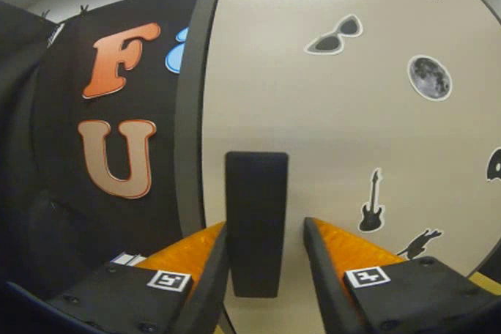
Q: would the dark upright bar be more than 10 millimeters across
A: Yes.
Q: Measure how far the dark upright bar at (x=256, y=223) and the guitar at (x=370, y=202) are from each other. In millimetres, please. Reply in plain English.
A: The real-world distance between the dark upright bar and the guitar is approximately 79 millimeters.
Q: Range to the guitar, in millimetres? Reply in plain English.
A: From the viewpoint of this photo, the guitar is 142 millimeters away.
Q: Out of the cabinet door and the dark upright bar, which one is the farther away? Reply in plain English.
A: Between the cabinet door and the dark upright bar, the object deeper in the scene is the cabinet door.
